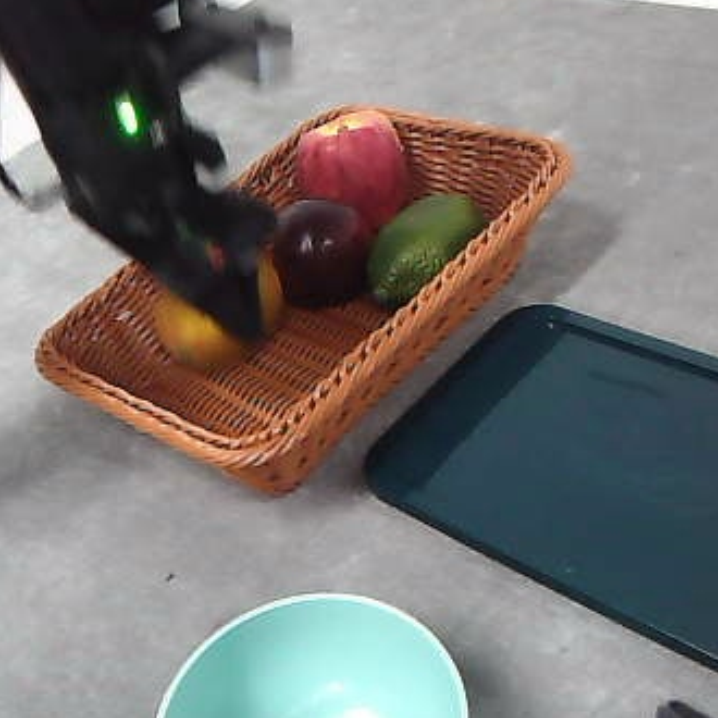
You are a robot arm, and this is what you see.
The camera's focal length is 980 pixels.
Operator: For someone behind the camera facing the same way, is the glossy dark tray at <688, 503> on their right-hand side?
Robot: yes
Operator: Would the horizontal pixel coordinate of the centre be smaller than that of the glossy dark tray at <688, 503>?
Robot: yes
